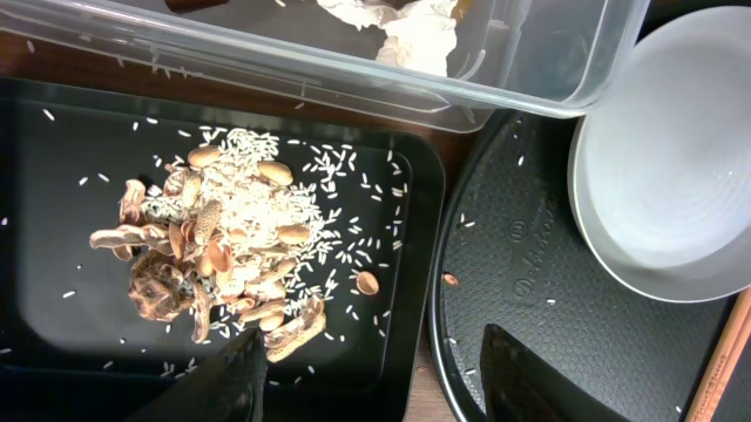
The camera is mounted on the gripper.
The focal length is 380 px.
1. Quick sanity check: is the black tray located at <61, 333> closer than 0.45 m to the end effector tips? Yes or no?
Yes
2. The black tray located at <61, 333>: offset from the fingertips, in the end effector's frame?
Left 0.195 m, down 0.099 m and forward 0.106 m
